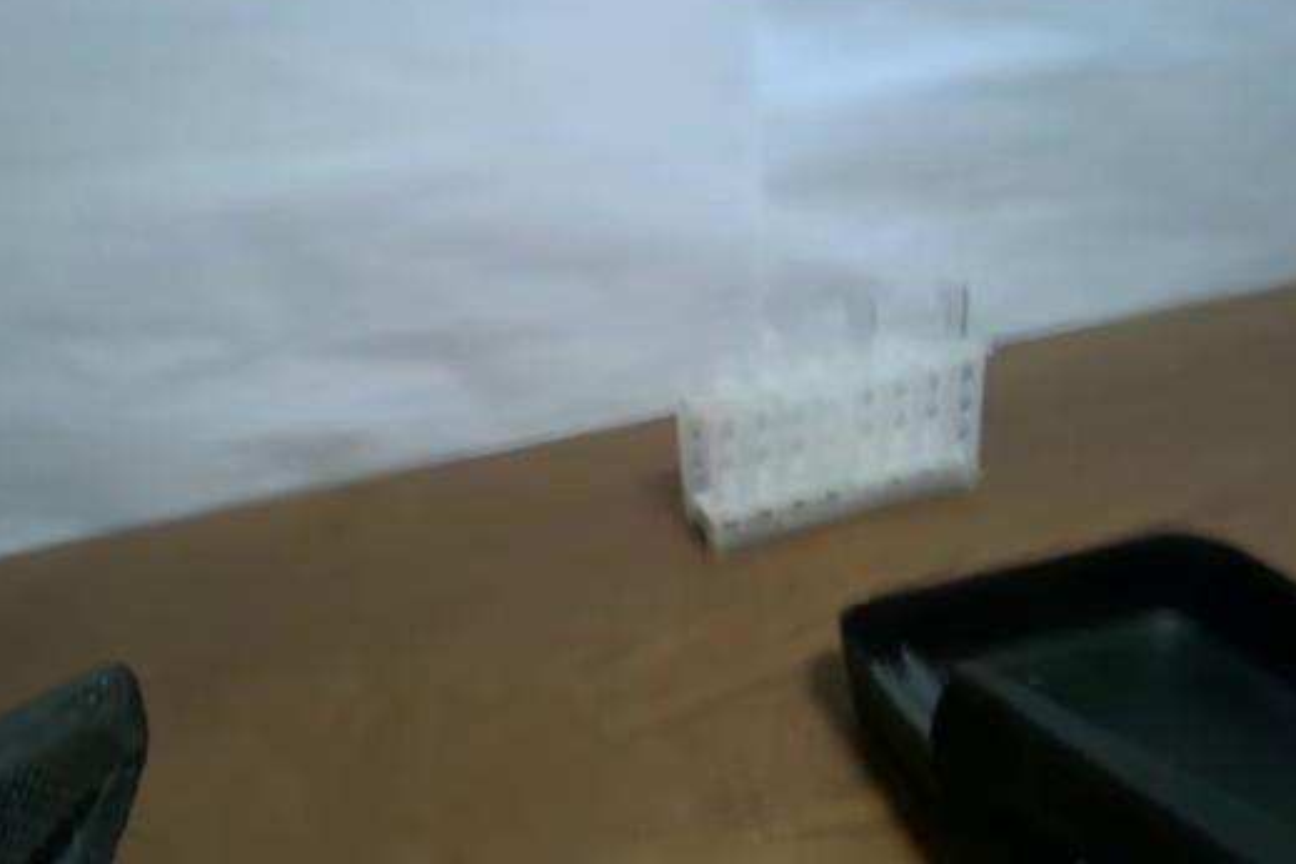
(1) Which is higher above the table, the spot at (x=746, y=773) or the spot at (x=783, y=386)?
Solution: spot at (x=783, y=386)
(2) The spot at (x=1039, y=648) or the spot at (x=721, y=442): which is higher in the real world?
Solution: spot at (x=721, y=442)
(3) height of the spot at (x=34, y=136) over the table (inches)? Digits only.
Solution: 11.4
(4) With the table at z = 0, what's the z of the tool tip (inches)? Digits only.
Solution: 8.3
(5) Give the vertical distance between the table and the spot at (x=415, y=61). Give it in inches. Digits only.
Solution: 11.6
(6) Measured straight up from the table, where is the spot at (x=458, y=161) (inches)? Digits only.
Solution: 8.9
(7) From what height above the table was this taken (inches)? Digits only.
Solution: 11.1
